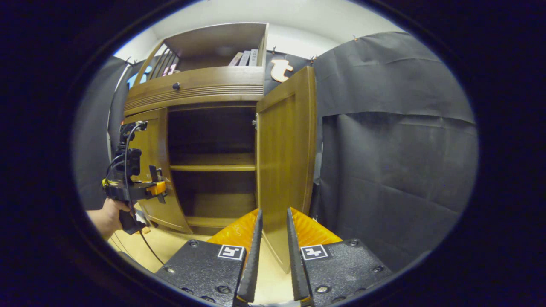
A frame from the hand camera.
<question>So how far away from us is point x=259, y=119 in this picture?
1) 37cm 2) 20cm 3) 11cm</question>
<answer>1) 37cm</answer>
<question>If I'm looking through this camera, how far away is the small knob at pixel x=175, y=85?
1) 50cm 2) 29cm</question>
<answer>2) 29cm</answer>
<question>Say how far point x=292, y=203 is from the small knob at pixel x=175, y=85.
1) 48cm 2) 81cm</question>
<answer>1) 48cm</answer>
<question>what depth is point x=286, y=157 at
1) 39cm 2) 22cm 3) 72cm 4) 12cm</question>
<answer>2) 22cm</answer>
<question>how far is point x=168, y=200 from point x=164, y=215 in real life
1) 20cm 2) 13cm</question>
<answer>2) 13cm</answer>
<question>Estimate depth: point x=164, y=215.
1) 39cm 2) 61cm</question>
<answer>1) 39cm</answer>
